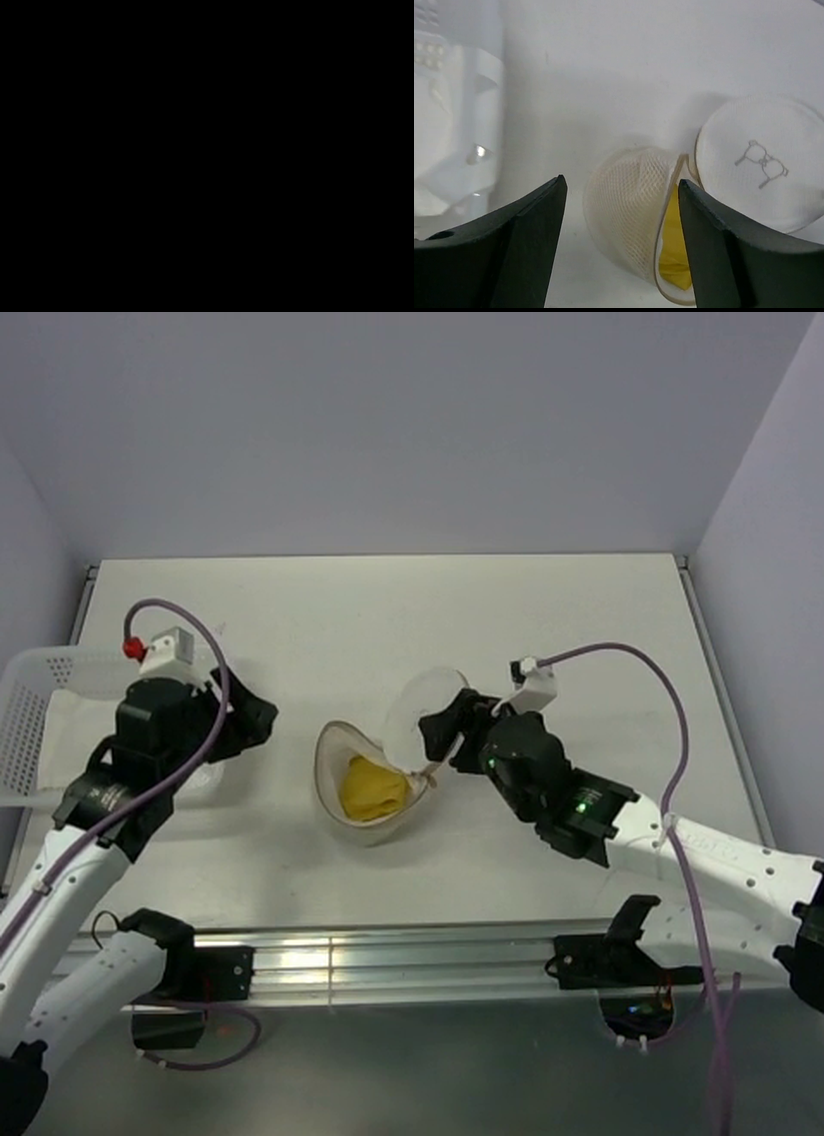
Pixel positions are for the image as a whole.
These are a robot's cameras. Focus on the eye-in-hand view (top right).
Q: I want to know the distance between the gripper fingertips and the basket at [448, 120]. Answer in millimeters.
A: 212 mm
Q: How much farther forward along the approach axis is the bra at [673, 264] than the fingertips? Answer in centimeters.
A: 1.7 cm
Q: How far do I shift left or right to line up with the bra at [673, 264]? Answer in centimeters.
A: 5.0 cm right
